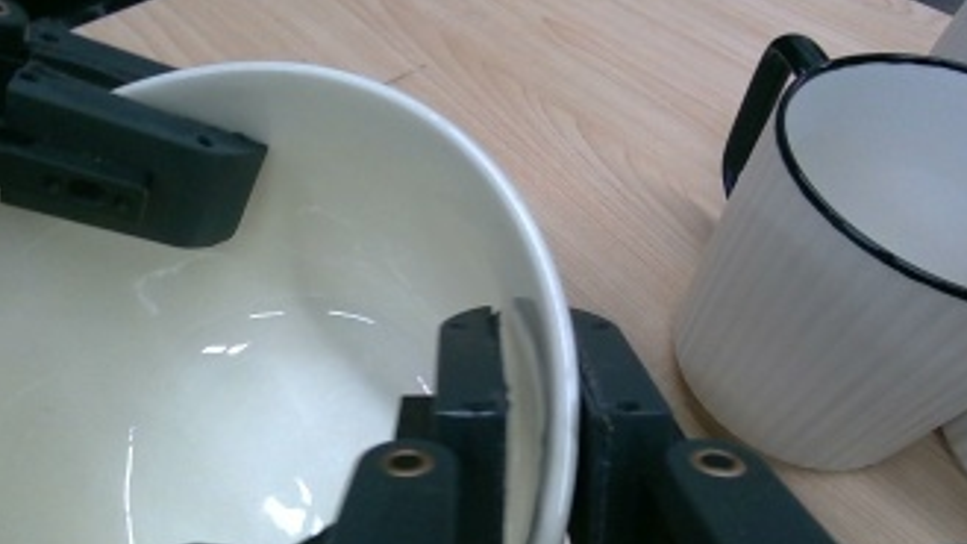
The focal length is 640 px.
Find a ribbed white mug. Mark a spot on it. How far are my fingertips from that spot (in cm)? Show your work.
Where the fingertips would meet: at (518, 357), depth ≈ 11.2 cm
Ribbed white mug: at (892, 286), depth ≈ 13.5 cm
Forward = object depth − fingertip depth = 13.5 − 11.2 = 2.3 cm
Right of the fingertips ≈ 8.2 cm
Down from the fingertips ≈ -1.4 cm
Total distance = √(forward² + right² + down²) = √(2.3² + 8.2² + (-1.4)²) = 8.6 cm
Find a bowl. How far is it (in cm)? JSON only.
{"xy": [124, 395], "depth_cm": 12.9}
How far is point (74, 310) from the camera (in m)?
0.116
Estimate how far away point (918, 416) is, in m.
0.168
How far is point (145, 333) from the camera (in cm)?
13.0
